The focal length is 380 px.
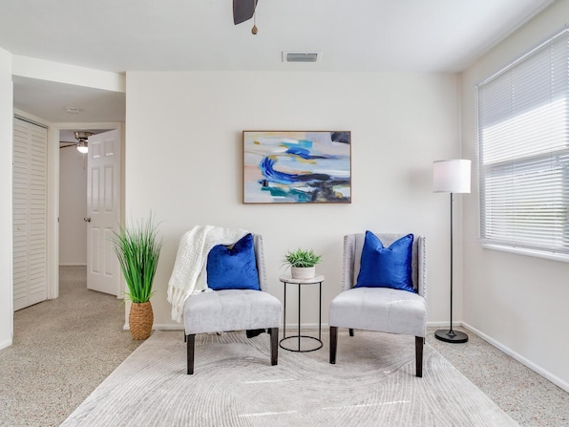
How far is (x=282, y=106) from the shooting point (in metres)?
3.53

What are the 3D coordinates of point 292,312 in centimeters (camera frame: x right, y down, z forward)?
(8, 92, 353)

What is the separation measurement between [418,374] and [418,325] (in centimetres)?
31

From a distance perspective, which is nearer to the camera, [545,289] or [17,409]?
[17,409]

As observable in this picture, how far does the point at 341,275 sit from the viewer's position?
3511mm

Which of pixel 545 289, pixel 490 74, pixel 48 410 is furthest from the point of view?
pixel 490 74

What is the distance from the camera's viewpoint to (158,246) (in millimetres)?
3485

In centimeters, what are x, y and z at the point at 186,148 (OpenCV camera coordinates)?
(-89, -59, 350)

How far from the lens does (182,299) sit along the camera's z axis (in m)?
2.93

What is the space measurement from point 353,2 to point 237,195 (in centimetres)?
182

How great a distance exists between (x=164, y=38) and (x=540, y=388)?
343 cm

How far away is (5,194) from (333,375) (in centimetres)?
292

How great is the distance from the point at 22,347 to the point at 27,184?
2.09 m

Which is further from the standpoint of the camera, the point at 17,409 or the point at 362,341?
the point at 362,341

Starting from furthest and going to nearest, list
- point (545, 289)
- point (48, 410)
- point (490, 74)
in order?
point (490, 74), point (545, 289), point (48, 410)

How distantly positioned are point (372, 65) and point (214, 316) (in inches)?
98.4

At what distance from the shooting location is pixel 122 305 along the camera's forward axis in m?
4.34

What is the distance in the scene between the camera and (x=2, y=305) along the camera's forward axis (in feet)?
10.0

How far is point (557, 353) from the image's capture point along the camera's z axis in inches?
91.8

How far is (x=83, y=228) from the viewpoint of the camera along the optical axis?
7730 mm

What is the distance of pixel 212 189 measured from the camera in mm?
3500

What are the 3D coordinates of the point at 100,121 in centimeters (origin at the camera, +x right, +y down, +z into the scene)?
(-229, -114, 479)

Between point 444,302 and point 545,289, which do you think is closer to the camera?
point 545,289
